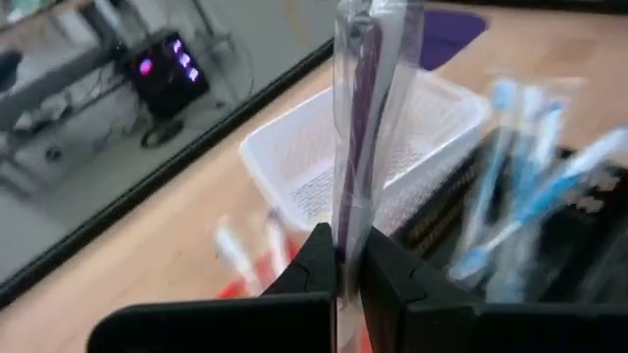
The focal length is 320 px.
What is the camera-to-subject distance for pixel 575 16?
1.485ft

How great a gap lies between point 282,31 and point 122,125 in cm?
158.8

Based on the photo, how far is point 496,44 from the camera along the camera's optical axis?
18.12 inches

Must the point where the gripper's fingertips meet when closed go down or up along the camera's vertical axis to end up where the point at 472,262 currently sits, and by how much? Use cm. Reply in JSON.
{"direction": "down", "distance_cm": 3.9}

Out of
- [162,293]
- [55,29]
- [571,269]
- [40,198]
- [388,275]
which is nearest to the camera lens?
[388,275]

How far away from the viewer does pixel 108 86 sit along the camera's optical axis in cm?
263.2

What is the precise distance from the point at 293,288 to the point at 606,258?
223 mm

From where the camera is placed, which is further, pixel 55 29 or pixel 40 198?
pixel 55 29

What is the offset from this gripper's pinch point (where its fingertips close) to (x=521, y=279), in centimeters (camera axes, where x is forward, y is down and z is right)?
(11.2, 5.2, 13.4)

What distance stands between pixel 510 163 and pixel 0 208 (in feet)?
10.06

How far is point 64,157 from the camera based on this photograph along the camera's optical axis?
8.001ft

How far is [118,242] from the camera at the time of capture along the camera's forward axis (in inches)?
15.53

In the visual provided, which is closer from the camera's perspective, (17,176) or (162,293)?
(162,293)

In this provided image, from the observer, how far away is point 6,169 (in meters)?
2.52

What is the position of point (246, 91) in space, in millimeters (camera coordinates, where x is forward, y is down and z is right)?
(2340, -649, -515)

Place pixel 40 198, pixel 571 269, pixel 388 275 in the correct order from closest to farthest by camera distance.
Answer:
pixel 388 275
pixel 571 269
pixel 40 198

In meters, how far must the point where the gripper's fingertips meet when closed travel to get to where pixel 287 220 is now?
0.13

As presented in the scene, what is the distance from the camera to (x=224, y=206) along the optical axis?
0.39 metres

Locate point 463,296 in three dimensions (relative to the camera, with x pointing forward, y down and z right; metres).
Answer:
(0.060, 0.022, 0.028)

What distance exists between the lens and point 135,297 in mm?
332

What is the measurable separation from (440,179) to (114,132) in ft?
9.25

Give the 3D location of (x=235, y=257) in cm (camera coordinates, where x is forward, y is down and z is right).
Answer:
(25.0, 6.1, -6.4)

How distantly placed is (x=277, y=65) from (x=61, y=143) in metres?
1.90

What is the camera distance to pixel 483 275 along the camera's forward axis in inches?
8.75

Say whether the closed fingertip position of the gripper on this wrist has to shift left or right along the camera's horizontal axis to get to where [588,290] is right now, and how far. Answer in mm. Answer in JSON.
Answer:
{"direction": "right", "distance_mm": 150}

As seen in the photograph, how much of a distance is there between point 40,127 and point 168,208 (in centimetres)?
291.3
